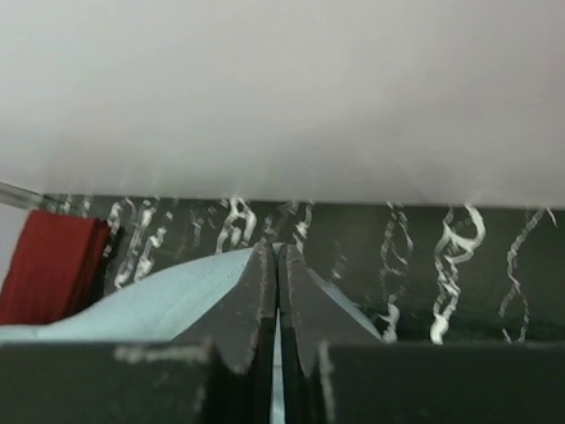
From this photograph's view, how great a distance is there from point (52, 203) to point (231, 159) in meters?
0.555

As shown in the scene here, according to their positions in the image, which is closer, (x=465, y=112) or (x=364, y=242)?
(x=465, y=112)

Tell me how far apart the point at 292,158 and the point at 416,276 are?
11.0 cm

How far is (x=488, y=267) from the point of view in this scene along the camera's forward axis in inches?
11.60

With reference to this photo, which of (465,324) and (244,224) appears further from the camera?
(244,224)

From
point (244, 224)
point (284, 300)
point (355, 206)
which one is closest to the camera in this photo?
point (284, 300)

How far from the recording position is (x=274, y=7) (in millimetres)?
156

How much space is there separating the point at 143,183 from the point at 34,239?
1.052 feet

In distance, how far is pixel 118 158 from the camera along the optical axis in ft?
1.401

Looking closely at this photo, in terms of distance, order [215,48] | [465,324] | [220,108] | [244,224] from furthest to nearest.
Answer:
[244,224] > [465,324] > [220,108] > [215,48]

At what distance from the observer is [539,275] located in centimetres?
27.4

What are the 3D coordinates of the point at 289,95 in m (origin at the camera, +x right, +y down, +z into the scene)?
(0.003, -0.051, 0.220)

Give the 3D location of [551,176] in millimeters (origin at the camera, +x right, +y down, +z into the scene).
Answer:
(129, -17, 239)

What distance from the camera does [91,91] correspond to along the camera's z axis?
27.7cm

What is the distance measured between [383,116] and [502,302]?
138 millimetres

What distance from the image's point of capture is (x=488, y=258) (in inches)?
11.67

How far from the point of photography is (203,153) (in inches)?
13.73

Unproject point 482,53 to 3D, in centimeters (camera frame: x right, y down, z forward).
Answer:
(6.3, -5.0, 15.5)

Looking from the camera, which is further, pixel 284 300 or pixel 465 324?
pixel 465 324

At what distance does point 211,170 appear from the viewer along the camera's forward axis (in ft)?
1.280

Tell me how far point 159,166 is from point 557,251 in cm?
29.7

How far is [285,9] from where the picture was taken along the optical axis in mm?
156

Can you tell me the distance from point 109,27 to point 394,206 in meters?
0.227
